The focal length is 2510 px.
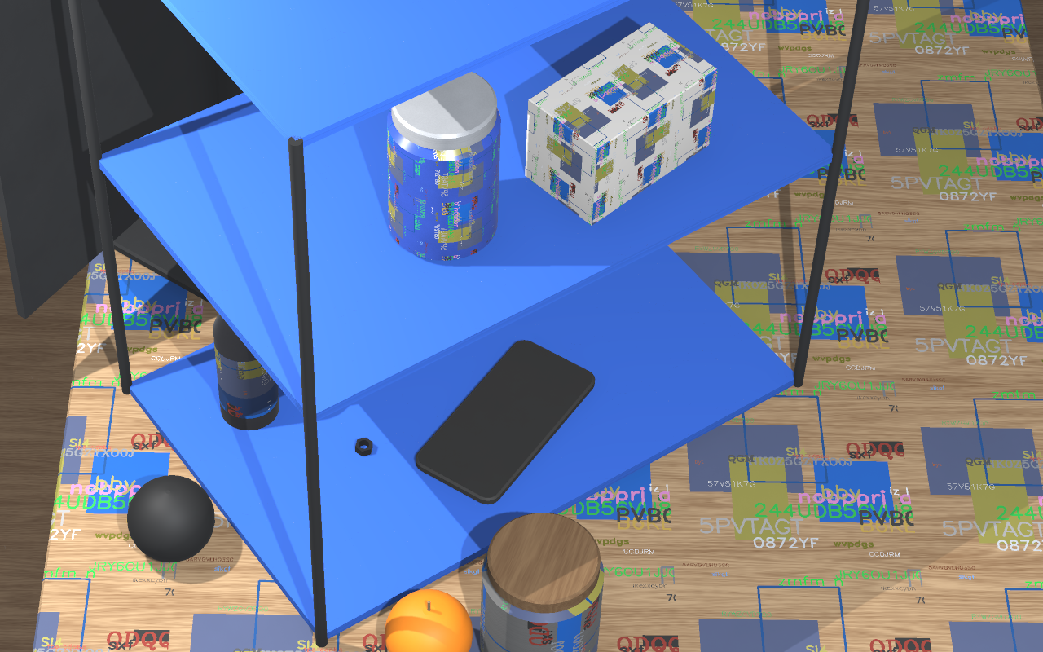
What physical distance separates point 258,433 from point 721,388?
380 mm

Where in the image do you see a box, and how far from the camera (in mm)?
(619,122), 1779 mm

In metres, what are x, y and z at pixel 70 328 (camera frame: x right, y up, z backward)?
(-0.553, -0.002, -3.079)

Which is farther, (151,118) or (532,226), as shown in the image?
(151,118)

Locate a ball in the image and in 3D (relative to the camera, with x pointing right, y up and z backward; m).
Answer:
[170,518], at (-0.264, -0.145, -1.891)

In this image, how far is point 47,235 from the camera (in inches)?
76.54

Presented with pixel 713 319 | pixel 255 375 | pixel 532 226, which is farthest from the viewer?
pixel 713 319

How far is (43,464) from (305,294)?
1418 millimetres

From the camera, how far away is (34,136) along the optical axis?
186.8 cm

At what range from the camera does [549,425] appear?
2019mm

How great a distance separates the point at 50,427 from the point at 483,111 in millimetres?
1394

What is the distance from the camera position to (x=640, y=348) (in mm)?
2087

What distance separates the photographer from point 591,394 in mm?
2052

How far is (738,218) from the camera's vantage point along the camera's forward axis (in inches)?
86.71

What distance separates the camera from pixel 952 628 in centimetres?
191.8

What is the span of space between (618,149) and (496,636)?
0.37 meters

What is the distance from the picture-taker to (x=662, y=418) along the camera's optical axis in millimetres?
2037

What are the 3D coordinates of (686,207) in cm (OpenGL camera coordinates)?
(12.1, 8.7, -183.5)

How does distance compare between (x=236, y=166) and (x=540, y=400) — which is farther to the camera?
(x=540, y=400)
